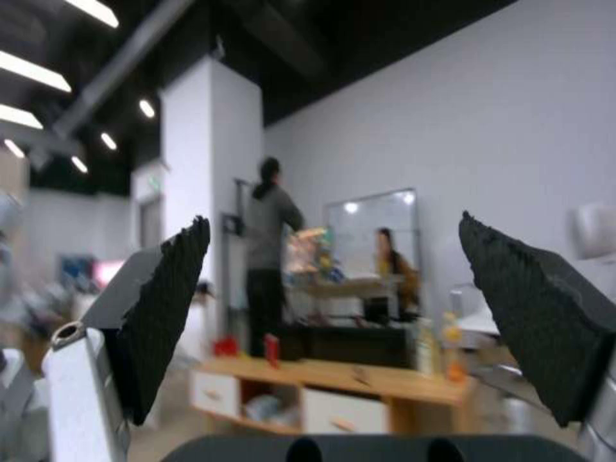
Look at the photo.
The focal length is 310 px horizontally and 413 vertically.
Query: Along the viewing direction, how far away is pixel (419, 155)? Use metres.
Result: ~4.422 metres
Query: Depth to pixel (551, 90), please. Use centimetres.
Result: ~349.4 centimetres
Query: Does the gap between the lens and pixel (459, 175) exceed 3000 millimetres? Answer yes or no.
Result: yes
